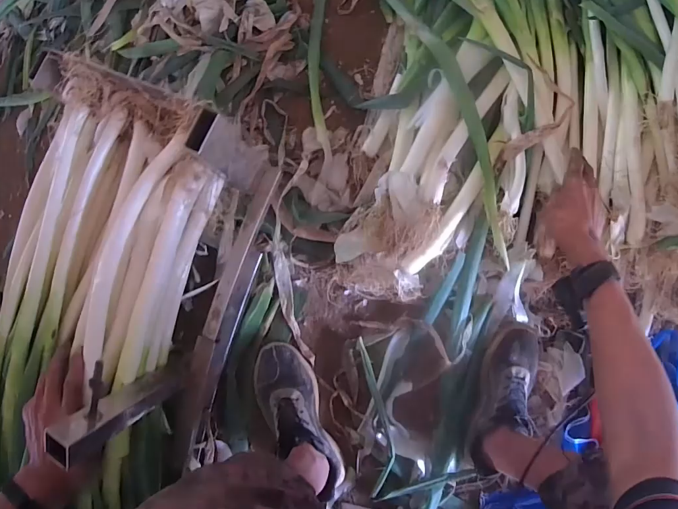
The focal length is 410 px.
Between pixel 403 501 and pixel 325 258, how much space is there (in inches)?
18.23

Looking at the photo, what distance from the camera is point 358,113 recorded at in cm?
67.3

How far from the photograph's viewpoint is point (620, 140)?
0.490m

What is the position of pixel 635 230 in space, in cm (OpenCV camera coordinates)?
(43.5, -2.9, 48.3)

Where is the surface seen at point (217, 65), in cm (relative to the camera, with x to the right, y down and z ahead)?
(-24.0, -33.3, 66.7)

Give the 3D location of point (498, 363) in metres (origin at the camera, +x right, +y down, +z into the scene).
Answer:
(0.257, 0.187, 0.620)

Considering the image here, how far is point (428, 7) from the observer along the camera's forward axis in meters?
0.588

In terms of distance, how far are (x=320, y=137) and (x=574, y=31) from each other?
0.476 m

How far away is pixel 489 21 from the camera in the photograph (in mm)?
521

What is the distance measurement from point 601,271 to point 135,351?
500mm

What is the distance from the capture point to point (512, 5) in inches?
20.50

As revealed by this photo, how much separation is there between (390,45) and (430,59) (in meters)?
0.129

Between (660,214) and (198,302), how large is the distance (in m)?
0.762

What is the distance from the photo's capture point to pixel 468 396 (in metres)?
0.632

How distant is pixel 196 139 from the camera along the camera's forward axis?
321 millimetres

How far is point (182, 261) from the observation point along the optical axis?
17.46 inches

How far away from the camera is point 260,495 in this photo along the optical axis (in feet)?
1.074
